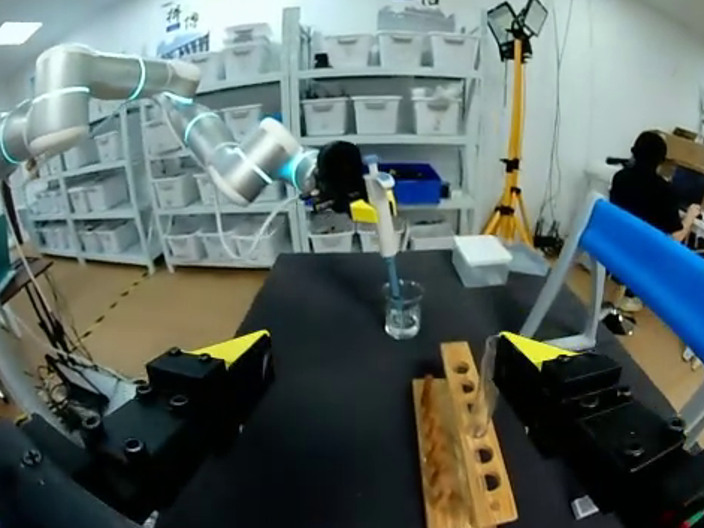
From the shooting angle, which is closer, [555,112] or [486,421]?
[486,421]

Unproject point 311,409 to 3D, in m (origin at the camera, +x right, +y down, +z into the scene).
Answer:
(-0.059, 0.200, 0.400)

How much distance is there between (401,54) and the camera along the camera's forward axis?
153.8 cm

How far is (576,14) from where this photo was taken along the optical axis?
59.33 inches

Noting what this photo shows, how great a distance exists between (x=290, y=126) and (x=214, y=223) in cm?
102.3

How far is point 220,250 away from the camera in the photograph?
2.148 m

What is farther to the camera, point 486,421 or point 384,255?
point 384,255

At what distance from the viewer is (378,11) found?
5.800ft

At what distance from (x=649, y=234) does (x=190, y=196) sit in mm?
2465

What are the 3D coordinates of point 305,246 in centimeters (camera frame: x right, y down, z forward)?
(-31.4, -11.8, 211.9)

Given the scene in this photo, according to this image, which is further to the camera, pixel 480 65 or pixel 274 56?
pixel 274 56

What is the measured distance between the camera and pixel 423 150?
226.6cm

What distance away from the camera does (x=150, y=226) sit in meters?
2.353

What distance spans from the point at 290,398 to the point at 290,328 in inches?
6.38

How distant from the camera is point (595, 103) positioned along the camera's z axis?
185.0 cm

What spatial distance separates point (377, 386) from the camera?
43.1cm

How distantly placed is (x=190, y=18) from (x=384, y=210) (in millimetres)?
2827

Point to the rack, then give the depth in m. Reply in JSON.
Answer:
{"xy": [468, 464], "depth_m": 0.228}
